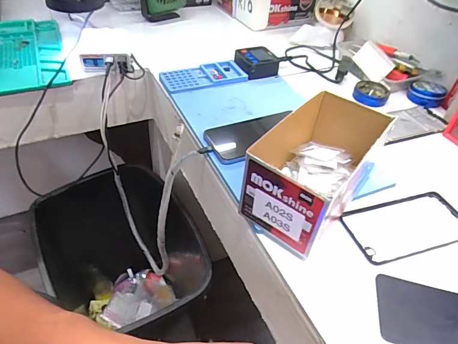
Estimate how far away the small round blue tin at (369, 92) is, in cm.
64.1
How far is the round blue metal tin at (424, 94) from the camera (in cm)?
64.5
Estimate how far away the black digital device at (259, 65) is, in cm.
65.9
